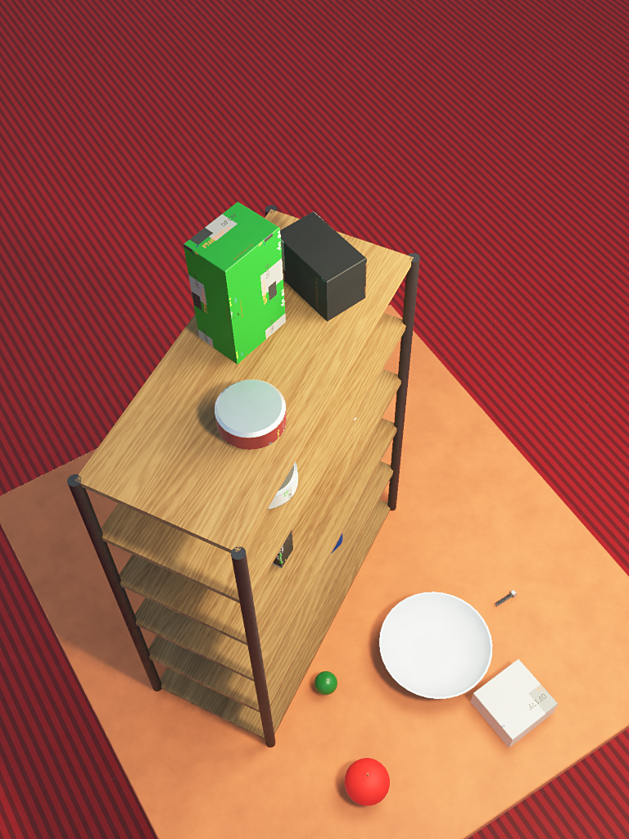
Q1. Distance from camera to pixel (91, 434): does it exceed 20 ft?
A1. Nope.

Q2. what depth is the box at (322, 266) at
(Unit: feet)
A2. The box at (322, 266) lies at roughly 4.2 ft from the camera.

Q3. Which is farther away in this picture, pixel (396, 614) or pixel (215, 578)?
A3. Ranking pixel (396, 614) and pixel (215, 578) by depth, the farther comes out as pixel (396, 614).

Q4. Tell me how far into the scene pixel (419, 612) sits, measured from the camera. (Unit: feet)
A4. From the look of it, pixel (419, 612) is 6.0 ft from the camera.

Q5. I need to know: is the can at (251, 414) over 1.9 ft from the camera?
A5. Yep.

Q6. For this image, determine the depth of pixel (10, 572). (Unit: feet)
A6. Pixel (10, 572) has a depth from the camera of 8.6 ft.

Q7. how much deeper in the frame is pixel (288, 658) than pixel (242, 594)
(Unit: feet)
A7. In this image, pixel (288, 658) is behind pixel (242, 594) by roughly 1.4 ft.

